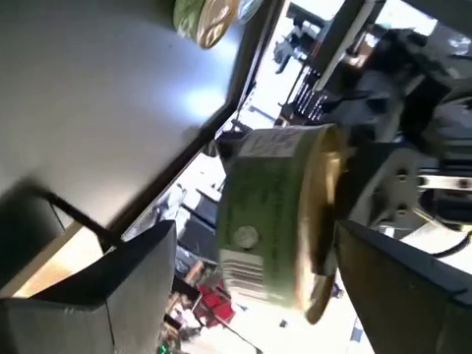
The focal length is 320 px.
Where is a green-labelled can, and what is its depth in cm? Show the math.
Pixel: (285, 170)
Edge pixels: (217, 217), (320, 224)
Span in the image = √((320 − 217)² + (224 − 217)²) = 103 px
True span ≈ 4.7 cm
Depth = focal length × true span / span in the image = 320 × 4.7 / 103 = 14.6 cm
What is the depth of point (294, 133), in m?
0.156
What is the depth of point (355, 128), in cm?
19.9
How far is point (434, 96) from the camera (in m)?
0.265
